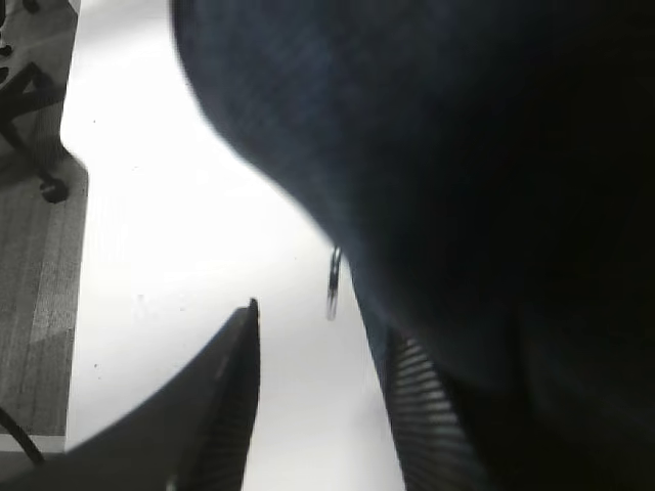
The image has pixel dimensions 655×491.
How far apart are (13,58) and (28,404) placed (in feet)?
5.691

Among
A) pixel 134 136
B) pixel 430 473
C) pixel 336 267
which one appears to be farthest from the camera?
pixel 134 136

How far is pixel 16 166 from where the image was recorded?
194.3 cm

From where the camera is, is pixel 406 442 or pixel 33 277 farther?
pixel 33 277

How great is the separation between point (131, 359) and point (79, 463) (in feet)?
0.528

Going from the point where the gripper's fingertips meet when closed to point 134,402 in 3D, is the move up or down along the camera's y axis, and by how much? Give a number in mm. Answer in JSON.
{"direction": "down", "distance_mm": 44}

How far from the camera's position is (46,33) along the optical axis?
2382 millimetres

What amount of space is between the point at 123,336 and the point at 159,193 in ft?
0.267

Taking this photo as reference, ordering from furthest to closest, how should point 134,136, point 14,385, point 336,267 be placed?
point 14,385 > point 134,136 > point 336,267

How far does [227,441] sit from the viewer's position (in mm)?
83

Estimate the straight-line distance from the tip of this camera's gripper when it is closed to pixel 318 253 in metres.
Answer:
0.099

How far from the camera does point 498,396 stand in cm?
7.8

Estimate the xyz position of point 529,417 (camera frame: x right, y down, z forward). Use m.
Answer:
(0.029, 0.027, 0.073)

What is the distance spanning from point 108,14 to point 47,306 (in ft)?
4.247

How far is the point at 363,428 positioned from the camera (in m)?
0.171

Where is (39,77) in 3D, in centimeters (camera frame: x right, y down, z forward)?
(-122.9, -63.5, 214.4)

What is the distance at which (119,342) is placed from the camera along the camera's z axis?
21.8 cm

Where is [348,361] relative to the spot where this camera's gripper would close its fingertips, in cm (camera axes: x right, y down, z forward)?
(0.8, 2.4, 6.5)

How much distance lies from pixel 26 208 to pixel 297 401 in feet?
6.291

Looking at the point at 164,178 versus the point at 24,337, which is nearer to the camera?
the point at 164,178

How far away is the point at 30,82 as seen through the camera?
2.154m

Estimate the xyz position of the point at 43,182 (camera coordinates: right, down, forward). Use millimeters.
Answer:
(-1010, -157, 1787)

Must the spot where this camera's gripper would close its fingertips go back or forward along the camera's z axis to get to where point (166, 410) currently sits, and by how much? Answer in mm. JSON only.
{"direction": "back", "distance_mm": 47}

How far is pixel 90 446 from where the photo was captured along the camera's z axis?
0.065m

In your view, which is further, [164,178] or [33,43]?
[33,43]

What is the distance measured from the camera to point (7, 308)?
1.507m

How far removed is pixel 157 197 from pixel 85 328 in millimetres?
75
